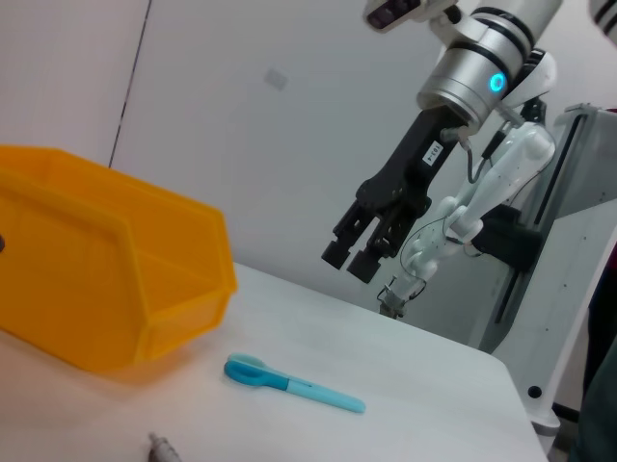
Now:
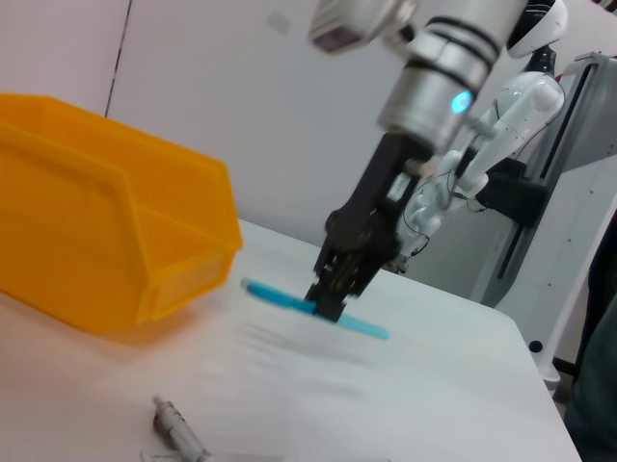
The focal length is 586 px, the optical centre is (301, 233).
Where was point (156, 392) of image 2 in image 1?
[152, 429]
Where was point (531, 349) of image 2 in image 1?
[530, 394]
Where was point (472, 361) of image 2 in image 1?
[461, 403]
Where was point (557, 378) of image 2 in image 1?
[557, 424]
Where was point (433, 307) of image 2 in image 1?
[424, 350]
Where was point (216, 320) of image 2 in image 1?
[211, 360]
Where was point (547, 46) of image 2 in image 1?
[537, 98]
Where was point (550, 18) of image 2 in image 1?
[540, 71]
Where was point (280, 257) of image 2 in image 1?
[275, 300]
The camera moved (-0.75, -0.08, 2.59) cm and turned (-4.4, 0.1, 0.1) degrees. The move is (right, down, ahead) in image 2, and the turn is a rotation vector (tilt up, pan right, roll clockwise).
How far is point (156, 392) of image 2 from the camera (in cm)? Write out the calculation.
Match in image 1: (152, 429)
Lens distortion: small
With the camera's turn undone = (152, 429) rotated by (4.4, -0.1, -0.1) degrees = (155, 380)
Shift in y = 380 - 392 = -12 px
Pixels from centre = 380 - 233 = 147 px
Depth = (focal length * move down - pixels from centre * move ahead) / shift = (586 * (-0.08) - 147 * 2.59) / (-12) = (-46.88 - 380.73) / (-12) = -427.61 / (-12) = 35.6 cm
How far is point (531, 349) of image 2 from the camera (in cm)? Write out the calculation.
Match in image 1: (530, 394)
Lens distortion: small
With the camera's turn undone = (530, 394) rotated by (4.4, -0.1, -0.1) degrees = (525, 346)
Shift in x = 525 - 531 = -6 px, too small to triangulate
Depth by eye: about 195.9 cm
